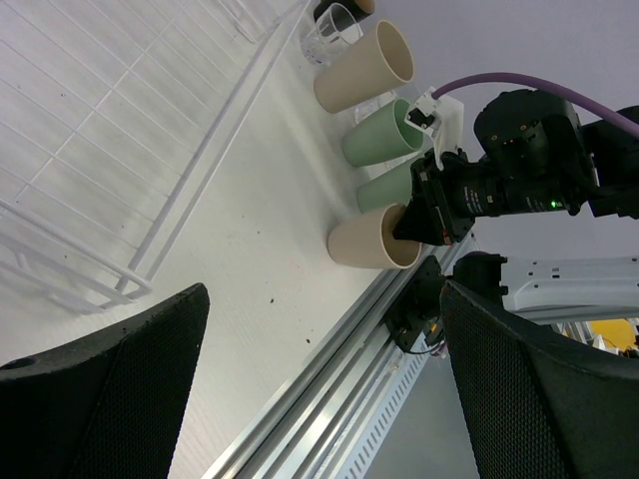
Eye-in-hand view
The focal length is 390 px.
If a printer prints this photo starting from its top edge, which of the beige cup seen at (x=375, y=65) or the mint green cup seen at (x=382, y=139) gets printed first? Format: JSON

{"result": "the beige cup"}

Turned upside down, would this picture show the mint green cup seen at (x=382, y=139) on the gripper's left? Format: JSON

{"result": "yes"}

